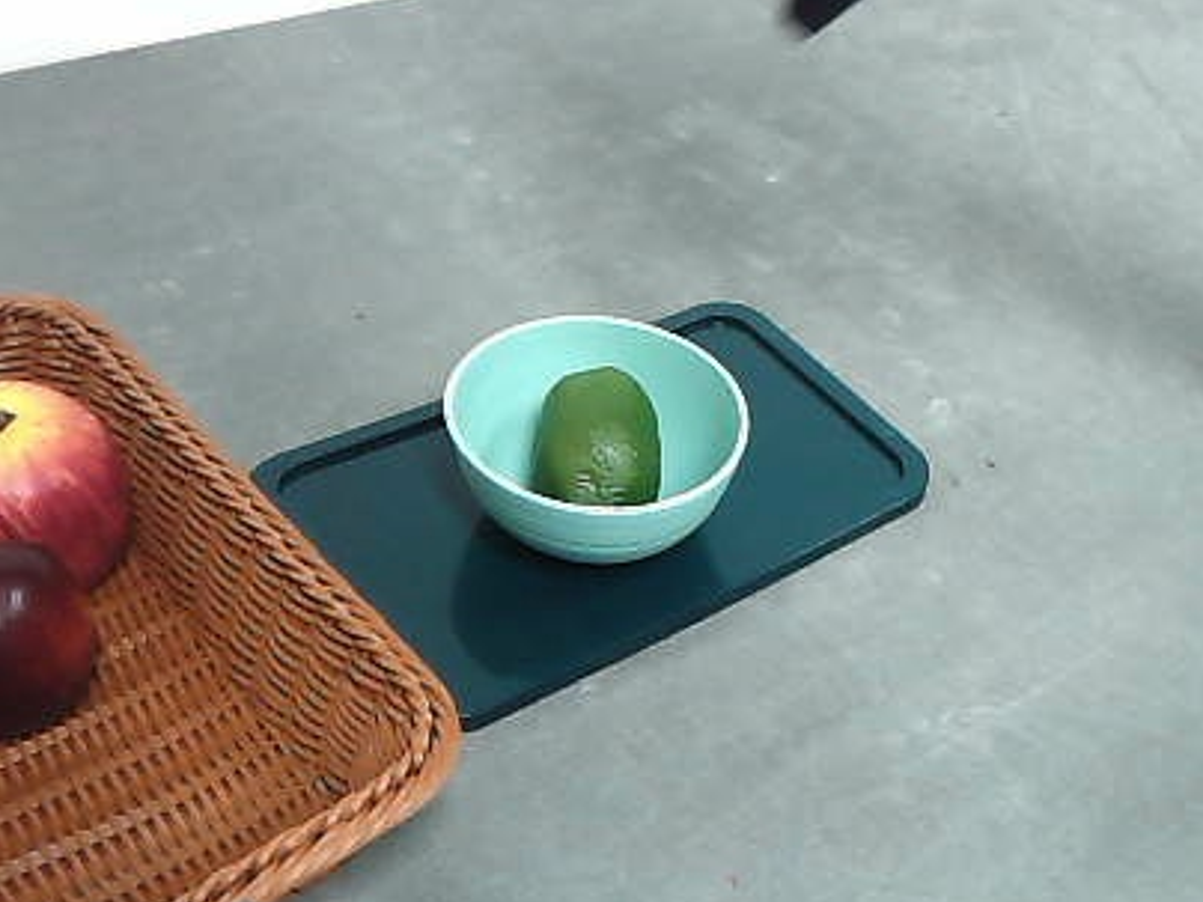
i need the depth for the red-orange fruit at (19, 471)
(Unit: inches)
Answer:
17.8 inches.
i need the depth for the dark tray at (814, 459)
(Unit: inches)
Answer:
24.3 inches.
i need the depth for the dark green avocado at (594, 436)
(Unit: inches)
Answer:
21.3 inches.
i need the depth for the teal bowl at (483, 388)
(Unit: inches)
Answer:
21.5 inches.
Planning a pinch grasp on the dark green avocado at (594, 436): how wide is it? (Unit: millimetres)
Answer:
49 millimetres.
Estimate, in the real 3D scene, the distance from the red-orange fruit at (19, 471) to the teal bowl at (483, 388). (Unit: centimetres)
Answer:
16.9 centimetres.
